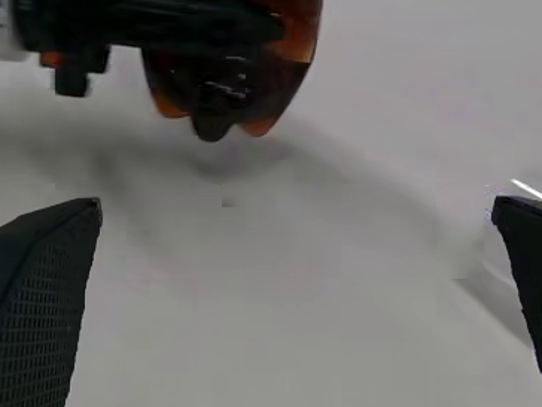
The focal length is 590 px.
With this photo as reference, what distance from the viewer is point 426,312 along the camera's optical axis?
264 millimetres

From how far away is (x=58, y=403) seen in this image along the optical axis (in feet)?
0.27

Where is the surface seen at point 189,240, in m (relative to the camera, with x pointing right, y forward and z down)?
(-0.038, 0.271, 0.017)

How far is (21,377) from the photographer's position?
0.07m

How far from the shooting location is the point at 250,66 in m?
0.25

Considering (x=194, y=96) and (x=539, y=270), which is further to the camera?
(x=194, y=96)

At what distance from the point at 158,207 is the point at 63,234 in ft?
0.65

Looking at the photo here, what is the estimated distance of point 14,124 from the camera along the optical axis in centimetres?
30.8

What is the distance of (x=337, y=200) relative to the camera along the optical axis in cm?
30.6

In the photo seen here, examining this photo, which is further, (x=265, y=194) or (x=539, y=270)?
(x=265, y=194)

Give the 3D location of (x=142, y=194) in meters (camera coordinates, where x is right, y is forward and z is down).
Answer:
(-0.064, 0.287, -0.005)

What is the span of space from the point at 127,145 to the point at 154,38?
0.09 m

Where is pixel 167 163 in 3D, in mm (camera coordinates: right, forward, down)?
(-54, 304, -21)

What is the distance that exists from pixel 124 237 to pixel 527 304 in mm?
200

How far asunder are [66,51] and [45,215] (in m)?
0.17

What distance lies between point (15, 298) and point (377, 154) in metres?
0.29

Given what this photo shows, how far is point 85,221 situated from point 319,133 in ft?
0.85

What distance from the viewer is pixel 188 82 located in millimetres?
254

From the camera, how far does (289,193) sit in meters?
0.30

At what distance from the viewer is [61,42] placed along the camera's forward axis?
232mm

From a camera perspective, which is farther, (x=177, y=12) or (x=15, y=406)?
(x=177, y=12)
